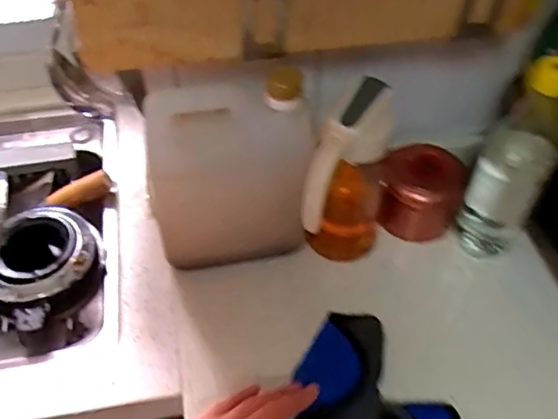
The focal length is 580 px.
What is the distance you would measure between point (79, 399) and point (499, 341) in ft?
1.417

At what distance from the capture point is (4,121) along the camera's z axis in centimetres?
86.7

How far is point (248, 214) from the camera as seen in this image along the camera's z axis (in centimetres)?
63.9

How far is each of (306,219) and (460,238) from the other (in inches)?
9.10

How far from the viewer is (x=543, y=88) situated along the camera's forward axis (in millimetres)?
523

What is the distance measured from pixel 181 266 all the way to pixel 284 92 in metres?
0.245

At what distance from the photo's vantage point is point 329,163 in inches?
21.60

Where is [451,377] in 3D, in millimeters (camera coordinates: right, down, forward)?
(173, 168, 592)

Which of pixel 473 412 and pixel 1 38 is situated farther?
pixel 1 38

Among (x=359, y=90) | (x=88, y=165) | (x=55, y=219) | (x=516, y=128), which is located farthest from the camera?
(x=88, y=165)

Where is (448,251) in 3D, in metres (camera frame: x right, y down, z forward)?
(0.199, 0.050, 0.691)

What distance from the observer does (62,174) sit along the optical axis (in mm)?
821

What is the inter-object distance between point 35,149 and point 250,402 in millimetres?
527

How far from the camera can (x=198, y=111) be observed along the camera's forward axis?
0.539 metres

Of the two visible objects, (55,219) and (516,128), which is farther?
(55,219)

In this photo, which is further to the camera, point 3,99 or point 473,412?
point 3,99

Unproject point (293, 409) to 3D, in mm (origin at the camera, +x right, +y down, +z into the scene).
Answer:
(12, 163, 476)

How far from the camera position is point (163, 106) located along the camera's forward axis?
20.43 inches

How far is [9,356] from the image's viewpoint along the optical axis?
60.6 centimetres

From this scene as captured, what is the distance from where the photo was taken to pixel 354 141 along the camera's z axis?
1.784 ft

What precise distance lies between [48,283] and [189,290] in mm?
153

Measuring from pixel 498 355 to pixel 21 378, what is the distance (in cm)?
48.9

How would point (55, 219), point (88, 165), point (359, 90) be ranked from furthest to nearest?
point (88, 165), point (55, 219), point (359, 90)
